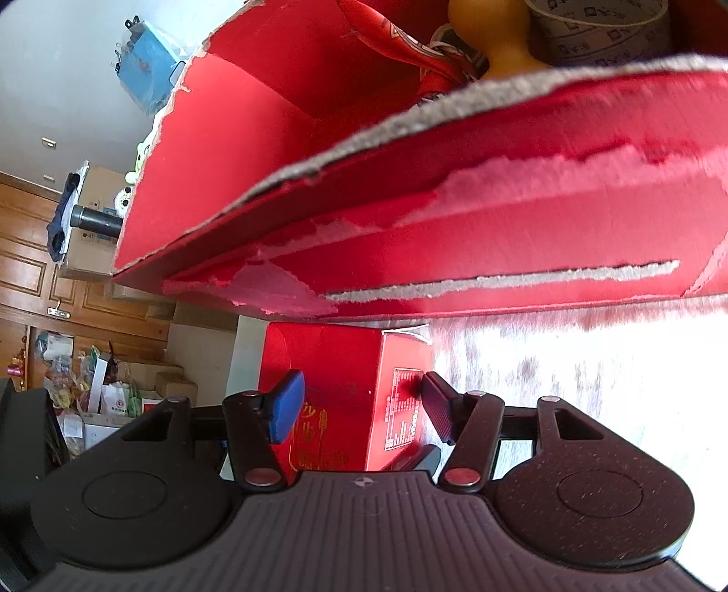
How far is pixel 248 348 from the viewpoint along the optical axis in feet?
0.903

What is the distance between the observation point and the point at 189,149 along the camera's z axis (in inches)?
7.82

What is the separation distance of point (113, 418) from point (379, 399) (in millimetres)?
1888

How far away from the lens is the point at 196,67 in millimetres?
197

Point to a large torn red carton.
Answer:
[455, 227]

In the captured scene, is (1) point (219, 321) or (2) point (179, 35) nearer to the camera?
(2) point (179, 35)

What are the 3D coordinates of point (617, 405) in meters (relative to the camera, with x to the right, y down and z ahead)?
(0.110, 0.048, 0.112)

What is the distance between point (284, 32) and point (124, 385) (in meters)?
2.054

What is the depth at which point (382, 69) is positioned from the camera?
226 millimetres

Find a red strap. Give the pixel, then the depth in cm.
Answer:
[399, 42], 13.2 cm

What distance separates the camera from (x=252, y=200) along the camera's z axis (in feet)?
0.236

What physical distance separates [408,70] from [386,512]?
275mm

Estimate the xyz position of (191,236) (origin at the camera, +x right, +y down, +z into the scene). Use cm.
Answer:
(-5.2, -1.7, 9.2)

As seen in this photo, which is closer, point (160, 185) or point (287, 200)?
point (287, 200)

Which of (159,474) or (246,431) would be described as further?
(246,431)

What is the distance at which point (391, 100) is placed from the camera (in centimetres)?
23.4

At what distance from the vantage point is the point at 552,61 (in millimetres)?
114

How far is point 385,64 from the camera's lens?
0.718 ft

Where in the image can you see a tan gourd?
(491, 45)

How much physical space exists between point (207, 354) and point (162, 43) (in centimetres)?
163.9
